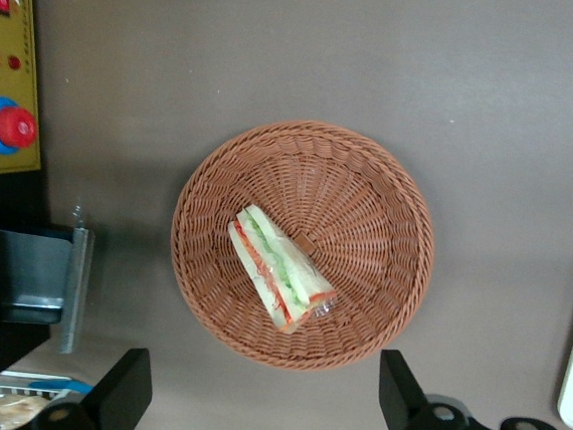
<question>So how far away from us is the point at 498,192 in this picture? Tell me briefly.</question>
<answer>It's about 448mm away.</answer>
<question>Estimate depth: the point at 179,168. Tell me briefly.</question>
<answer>About 484mm.</answer>
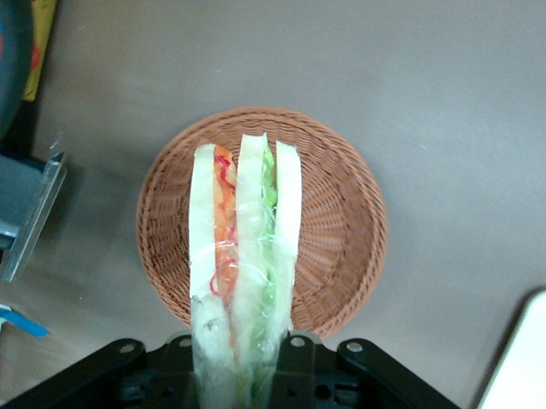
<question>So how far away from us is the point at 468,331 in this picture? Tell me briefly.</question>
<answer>It's about 437mm away.</answer>
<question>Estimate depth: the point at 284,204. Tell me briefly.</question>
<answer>About 142mm.</answer>
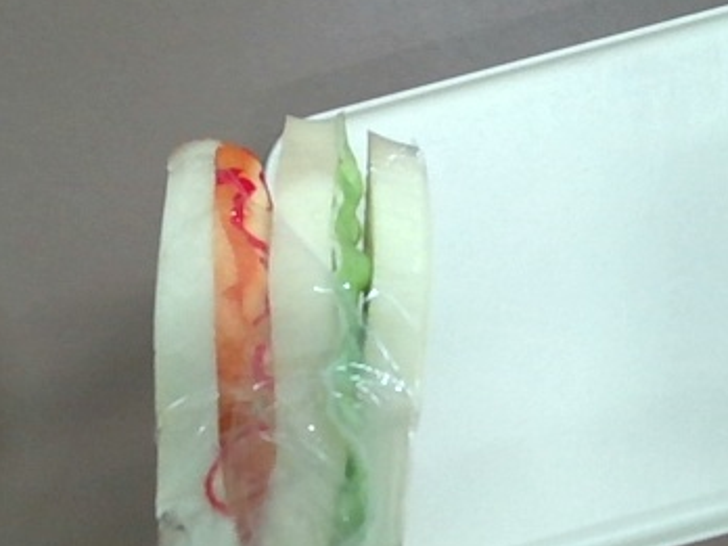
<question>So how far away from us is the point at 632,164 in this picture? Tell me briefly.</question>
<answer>It's about 404mm away.</answer>
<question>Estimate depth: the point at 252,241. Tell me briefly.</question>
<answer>About 131mm.</answer>
